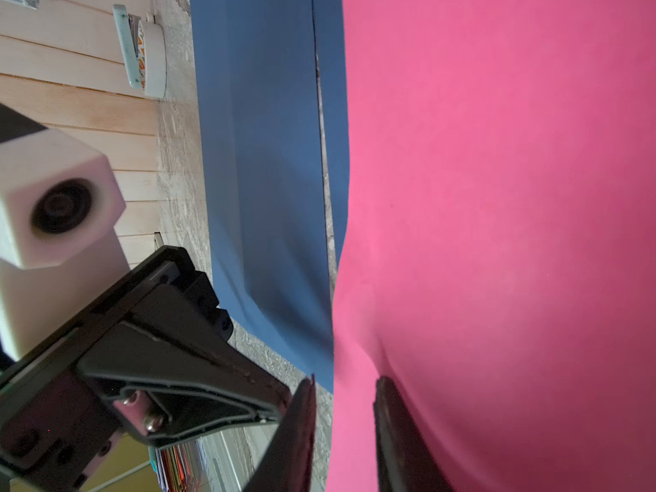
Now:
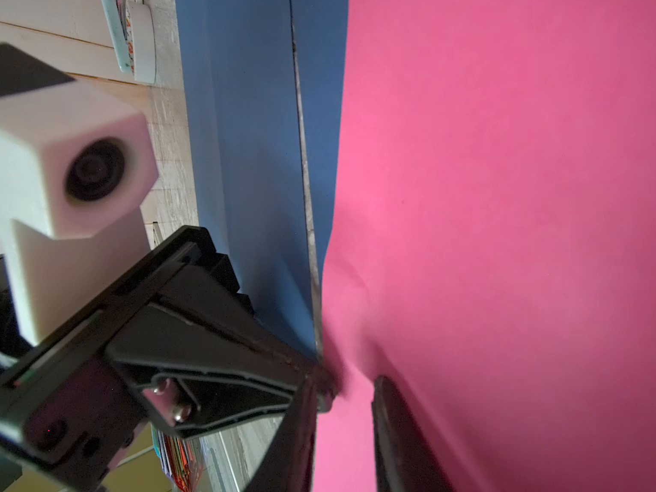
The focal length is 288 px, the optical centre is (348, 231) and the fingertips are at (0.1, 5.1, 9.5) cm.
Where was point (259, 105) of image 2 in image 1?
[282, 123]
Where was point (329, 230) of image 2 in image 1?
[344, 235]
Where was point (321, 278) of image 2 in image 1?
[336, 280]
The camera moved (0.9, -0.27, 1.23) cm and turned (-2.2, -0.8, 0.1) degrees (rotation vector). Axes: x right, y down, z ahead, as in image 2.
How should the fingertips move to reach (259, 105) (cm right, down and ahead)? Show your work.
Match in image 1: (282, 123)
Lens distortion: small
Corrected for the turn = (282, 123) rotated by (2.2, 0.8, -0.1) degrees = (285, 111)
Shift in x = 285 - 259 = 26 px
Pixels from centre = 285 - 348 = -63 px
Depth = (focal length * move right - pixels from centre * move ahead) / shift = (288 * 0.9 - (-63) * 1.23) / 26 = (259.2 - (-77.49)) / 26 = 336.69 / 26 = 12.9 cm
Right of the camera ≈ -4.0 cm
Down from the camera ≈ -5.3 cm
Offset = (right, down, depth) - fingertips = (-4.0, -5.3, 12.9) - (0.1, 5.1, 9.5) = (-4.1, -10.4, 3.4) cm
Would closing now pinch that exact spot? no
